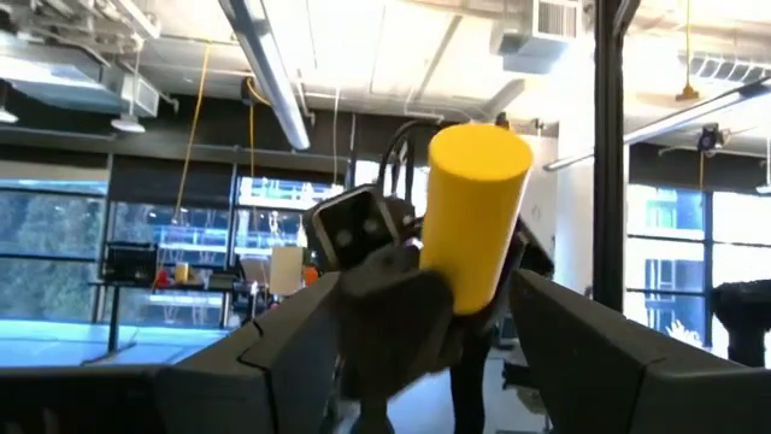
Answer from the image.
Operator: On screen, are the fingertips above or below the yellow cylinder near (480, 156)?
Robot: The fingertips appear below the yellow cylinder near (480, 156) in the picture.
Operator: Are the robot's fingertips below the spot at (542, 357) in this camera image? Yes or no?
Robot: No.
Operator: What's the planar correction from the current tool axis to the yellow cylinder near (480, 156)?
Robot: Go 15 mm right and 35 mm up.
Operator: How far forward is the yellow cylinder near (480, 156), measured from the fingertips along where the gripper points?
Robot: 11 mm more.
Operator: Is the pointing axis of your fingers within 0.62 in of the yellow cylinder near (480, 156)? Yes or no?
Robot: no
